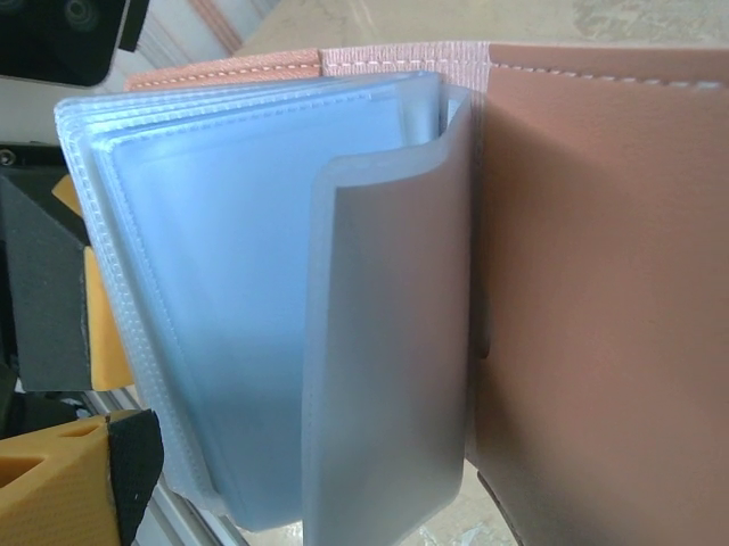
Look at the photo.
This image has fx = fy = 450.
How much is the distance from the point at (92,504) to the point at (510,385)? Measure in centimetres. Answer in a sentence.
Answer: The segment joining the point at (92,504) and the point at (510,385) has a length of 7.8 cm.
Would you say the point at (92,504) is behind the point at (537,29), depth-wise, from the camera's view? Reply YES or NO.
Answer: NO
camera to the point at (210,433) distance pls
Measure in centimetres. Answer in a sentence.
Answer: The point at (210,433) has a depth from the camera of 9.3 cm.
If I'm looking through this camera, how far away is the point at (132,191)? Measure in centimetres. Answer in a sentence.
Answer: The point at (132,191) appears at a camera distance of 7.4 cm.
